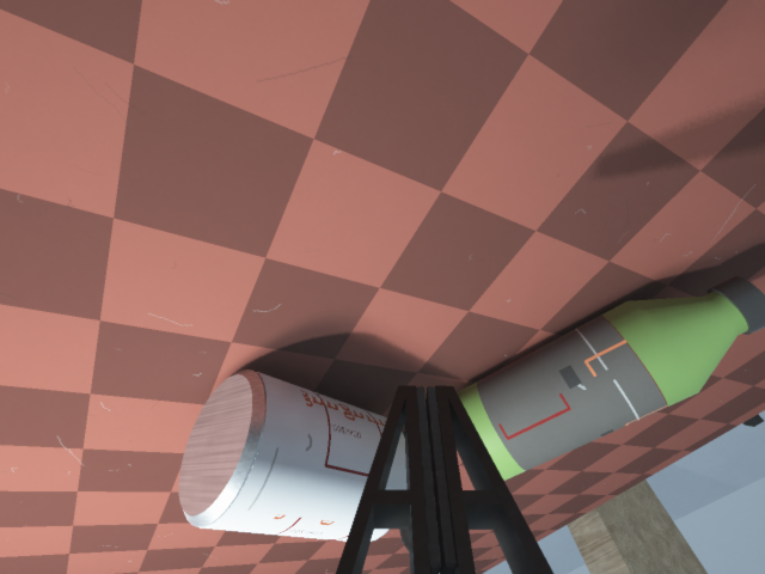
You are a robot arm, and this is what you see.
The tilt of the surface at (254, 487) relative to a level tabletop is 34 degrees.
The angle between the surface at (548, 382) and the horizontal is 83 degrees.
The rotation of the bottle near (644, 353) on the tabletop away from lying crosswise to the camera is 35 degrees.
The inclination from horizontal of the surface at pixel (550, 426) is 41 degrees.
